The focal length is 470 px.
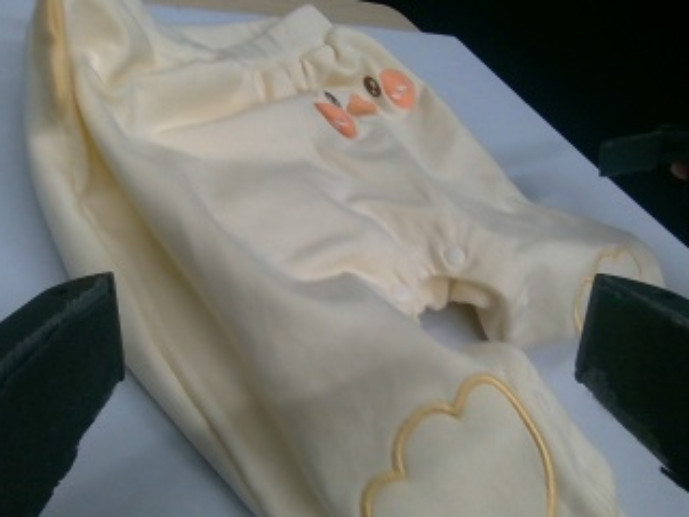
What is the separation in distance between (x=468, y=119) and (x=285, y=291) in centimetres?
34.5

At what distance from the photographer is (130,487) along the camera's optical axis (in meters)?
0.133

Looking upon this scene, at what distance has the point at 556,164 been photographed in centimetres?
48.2

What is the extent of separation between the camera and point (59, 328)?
2.51 inches

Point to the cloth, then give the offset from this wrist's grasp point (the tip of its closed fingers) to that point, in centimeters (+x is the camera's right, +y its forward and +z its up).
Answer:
(304,268), offset (-1.7, 7.1, 0.4)

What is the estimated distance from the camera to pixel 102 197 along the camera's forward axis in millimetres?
174

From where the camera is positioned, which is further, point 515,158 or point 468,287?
point 515,158

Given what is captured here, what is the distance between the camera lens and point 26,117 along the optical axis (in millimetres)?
176

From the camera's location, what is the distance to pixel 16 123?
189 millimetres

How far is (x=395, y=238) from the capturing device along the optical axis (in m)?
0.223

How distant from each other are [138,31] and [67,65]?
5.4cm

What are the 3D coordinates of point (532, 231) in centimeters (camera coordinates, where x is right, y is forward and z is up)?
(10.3, 26.6, 1.5)

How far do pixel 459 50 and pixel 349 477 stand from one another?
0.542m

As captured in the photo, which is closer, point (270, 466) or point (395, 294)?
point (270, 466)

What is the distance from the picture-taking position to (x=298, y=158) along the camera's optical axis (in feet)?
0.790

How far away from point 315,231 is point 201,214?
0.052 meters

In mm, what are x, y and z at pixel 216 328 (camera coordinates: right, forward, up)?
(-46, 165, -25)

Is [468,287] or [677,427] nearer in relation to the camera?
[677,427]
